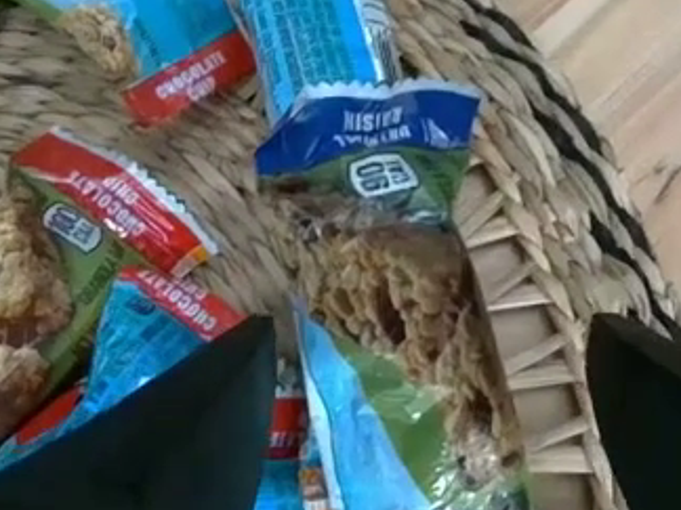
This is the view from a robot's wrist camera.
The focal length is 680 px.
which one is more distant the blue-green bar at pixel (387, 299) or the spot at (139, 108)
spot at (139, 108)
Tell me how far into the scene the spot at (572, 70) sits, measured from the camera. (Unit: centimetres)
17.0
How far is the spot at (286, 454) from where the picture was taken? (Unit: centimetres)
12.8
